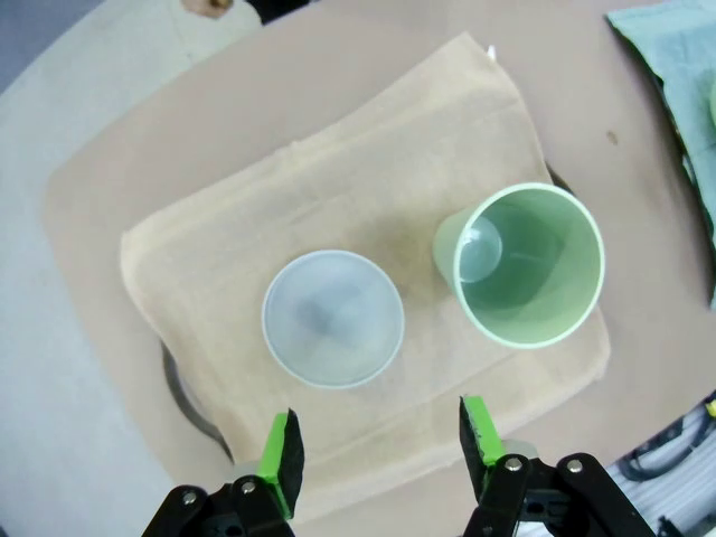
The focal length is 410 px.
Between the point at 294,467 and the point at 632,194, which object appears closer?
the point at 294,467

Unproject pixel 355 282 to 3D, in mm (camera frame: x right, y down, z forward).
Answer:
(3, 5, 345)

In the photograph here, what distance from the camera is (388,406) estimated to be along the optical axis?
37.8 centimetres

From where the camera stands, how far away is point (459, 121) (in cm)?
34.6

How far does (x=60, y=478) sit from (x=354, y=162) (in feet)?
1.705

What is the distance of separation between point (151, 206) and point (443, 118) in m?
0.282

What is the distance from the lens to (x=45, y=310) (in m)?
0.350

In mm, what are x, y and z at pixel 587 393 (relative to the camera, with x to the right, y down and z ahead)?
(275, 135, 404)

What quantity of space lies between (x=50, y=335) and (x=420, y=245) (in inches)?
15.67

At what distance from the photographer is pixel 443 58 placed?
343mm

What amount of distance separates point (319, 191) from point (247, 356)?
16.4 centimetres

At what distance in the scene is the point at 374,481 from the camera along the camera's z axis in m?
0.397

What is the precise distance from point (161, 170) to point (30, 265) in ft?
0.626

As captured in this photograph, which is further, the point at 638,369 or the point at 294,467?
the point at 638,369

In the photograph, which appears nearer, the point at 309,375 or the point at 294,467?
the point at 294,467

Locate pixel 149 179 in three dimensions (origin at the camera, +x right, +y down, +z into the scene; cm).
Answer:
(-18.9, -9.1, 34.2)

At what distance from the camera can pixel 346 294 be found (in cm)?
34.7

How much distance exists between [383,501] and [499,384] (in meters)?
0.182

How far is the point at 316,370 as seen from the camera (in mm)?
362

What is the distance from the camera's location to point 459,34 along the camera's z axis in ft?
1.126

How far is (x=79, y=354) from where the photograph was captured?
35.8 centimetres
